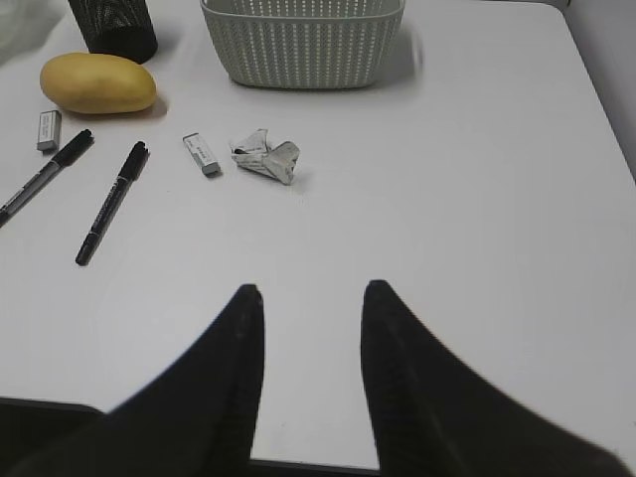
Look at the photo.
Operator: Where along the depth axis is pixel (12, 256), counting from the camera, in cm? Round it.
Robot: 40 cm
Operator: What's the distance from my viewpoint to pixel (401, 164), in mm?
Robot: 468 mm
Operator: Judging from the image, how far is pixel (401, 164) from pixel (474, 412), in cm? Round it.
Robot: 41 cm
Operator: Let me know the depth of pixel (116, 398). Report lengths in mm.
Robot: 334 mm
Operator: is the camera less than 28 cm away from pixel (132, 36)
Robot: No
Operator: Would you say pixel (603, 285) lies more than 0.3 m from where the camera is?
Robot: Yes
